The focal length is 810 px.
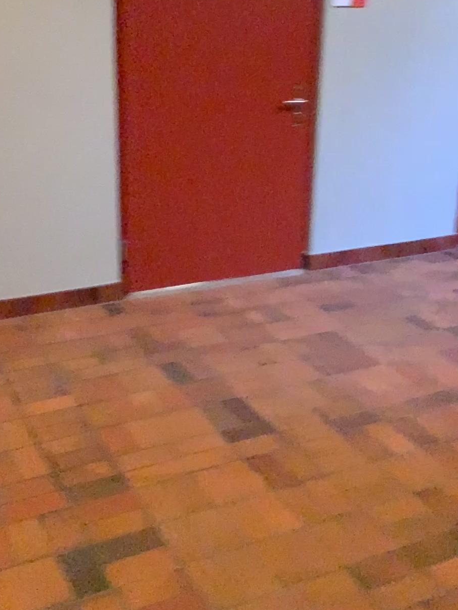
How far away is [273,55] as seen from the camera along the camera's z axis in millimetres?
4246

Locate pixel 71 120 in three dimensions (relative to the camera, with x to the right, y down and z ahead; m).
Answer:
(-0.76, -0.89, 3.85)

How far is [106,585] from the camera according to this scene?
227 centimetres

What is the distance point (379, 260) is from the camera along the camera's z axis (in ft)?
15.9

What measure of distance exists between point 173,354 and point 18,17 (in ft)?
5.49

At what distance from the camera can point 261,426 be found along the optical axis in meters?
3.06

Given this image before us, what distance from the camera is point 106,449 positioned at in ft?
9.50

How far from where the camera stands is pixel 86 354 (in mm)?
3607

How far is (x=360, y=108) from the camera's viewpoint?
15.0ft

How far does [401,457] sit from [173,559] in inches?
36.9

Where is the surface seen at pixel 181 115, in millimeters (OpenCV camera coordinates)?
(-247, -984, 4145)

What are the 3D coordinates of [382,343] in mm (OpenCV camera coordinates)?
(715, 177, 3775)

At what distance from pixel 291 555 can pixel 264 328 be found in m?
1.64

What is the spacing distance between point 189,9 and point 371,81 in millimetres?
1191

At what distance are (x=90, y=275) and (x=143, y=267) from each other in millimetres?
307

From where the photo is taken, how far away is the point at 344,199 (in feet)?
15.6

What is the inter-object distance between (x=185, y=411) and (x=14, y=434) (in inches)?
25.1

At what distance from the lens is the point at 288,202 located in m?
4.60
